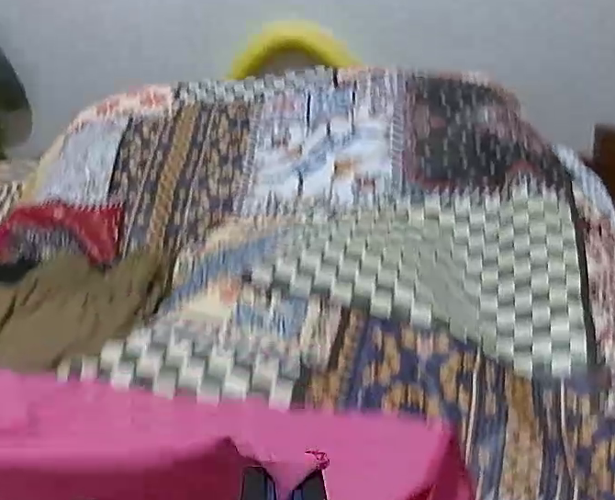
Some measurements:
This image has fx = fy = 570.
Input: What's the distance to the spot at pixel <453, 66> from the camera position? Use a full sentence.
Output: The spot at pixel <453, 66> lies at roughly 144.5 centimetres from the camera.
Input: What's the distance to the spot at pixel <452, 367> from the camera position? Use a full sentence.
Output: The spot at pixel <452, 367> lies at roughly 37.4 centimetres from the camera.
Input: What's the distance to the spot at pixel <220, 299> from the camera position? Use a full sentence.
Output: The spot at pixel <220, 299> lies at roughly 40.2 centimetres from the camera.
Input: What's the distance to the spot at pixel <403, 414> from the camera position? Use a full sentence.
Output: The spot at pixel <403, 414> lies at roughly 34.8 centimetres from the camera.
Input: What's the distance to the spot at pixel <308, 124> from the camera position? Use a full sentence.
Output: The spot at pixel <308, 124> lies at roughly 74.9 centimetres from the camera.
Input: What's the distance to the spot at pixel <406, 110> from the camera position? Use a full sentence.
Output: The spot at pixel <406, 110> lies at roughly 65.6 centimetres from the camera.
